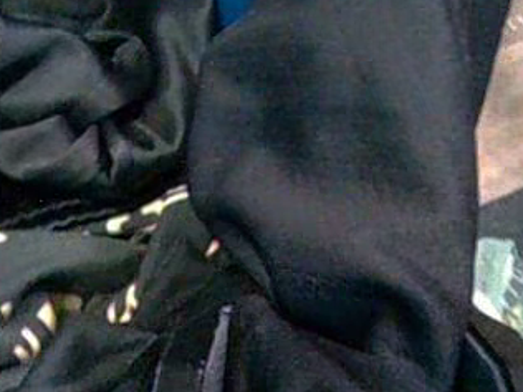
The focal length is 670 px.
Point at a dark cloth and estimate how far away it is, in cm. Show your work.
Position in the image: (341, 96)
Endpoints: (223, 241), (470, 265)
Size in pixels = √((470 − 223)² + (265 − 241)²) = 248 px
Physical size ≈ 3.7 cm
Distance from the camera = focal length × physical size / size in pixels = 670 × 3.7 / 248 = 10.0 cm
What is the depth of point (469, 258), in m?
0.09
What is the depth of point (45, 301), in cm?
15.6
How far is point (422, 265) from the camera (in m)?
0.09
